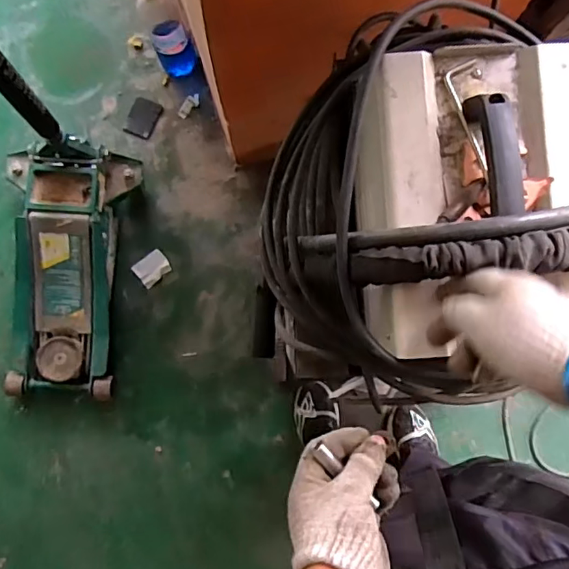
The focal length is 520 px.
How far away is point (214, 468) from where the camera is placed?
4.216ft

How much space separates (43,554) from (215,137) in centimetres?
112.5

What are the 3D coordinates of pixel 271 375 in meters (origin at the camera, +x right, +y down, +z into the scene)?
(-0.032, 0.228, 1.296)

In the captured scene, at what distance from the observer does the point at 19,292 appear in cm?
122.3

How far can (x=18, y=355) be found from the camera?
1237mm

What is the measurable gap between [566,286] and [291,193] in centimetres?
30.9

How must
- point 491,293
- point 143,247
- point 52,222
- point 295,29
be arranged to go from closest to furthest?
point 491,293
point 295,29
point 52,222
point 143,247

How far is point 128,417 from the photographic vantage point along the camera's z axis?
129.5 centimetres

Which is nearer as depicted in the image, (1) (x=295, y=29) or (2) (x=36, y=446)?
(1) (x=295, y=29)

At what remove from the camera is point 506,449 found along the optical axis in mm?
1297

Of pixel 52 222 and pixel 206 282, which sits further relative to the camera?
pixel 206 282

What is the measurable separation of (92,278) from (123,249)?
0.135 m

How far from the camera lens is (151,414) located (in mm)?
1296

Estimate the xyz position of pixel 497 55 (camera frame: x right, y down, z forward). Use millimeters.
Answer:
(220, -236, 534)

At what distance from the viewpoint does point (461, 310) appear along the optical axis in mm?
424

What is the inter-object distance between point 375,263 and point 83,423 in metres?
1.047

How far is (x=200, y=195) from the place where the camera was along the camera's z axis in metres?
1.356

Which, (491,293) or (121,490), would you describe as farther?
(121,490)

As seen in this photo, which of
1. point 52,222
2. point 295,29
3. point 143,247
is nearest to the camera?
point 295,29

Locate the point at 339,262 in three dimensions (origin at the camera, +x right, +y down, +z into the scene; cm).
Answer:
(5.6, -2.3, 52.5)

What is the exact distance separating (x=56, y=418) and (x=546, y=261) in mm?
1189

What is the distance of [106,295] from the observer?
48.85 inches

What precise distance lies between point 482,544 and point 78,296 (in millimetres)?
1017
